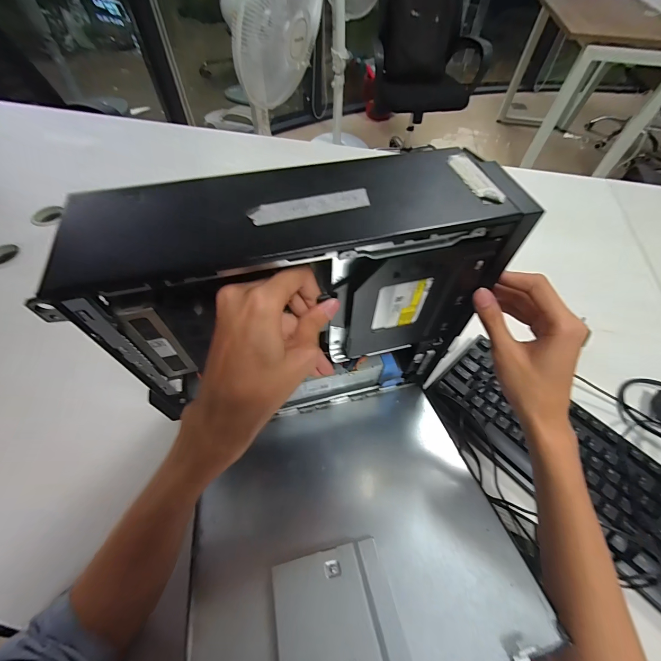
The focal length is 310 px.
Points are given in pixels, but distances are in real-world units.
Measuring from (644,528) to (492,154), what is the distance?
7.986 ft

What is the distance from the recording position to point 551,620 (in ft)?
0.831

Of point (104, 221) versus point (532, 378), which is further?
point (532, 378)

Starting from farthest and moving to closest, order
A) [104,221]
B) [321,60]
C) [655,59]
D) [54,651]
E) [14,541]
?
1. [321,60]
2. [655,59]
3. [14,541]
4. [54,651]
5. [104,221]

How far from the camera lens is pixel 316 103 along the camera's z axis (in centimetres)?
194.8

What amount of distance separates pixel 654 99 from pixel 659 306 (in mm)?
1498

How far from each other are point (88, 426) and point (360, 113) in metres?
2.362

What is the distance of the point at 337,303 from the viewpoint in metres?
0.254

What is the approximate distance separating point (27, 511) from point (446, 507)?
1.485 feet

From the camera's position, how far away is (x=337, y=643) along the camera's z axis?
238mm

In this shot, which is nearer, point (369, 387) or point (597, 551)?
point (597, 551)

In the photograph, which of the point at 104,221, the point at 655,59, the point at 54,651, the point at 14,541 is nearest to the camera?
the point at 104,221

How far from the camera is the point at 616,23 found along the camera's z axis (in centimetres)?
132.2

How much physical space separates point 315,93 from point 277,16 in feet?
3.775

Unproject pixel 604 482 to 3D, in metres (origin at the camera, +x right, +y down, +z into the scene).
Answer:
(0.315, 0.175, 0.360)

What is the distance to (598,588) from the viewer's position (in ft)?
0.788

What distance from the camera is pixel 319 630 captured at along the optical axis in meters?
0.244

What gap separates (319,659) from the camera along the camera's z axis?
23.1 centimetres

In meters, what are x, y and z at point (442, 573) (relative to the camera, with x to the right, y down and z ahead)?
(0.102, 0.222, 0.285)

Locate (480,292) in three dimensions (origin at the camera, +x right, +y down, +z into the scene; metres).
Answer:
(0.132, -0.034, 0.275)

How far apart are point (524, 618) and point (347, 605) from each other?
146 millimetres

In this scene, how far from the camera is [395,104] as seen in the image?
1.514 meters

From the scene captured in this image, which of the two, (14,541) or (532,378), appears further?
(14,541)
